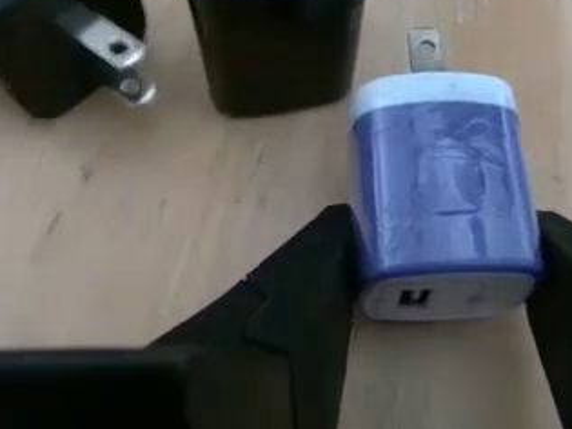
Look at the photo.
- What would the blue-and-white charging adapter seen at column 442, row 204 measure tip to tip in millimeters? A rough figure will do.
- It's about 56 mm long.
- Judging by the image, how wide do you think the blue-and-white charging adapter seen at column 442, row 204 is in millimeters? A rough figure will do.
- It's about 27 mm across.
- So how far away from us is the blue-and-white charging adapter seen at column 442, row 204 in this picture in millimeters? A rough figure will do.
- It's roughly 89 mm from the lens.
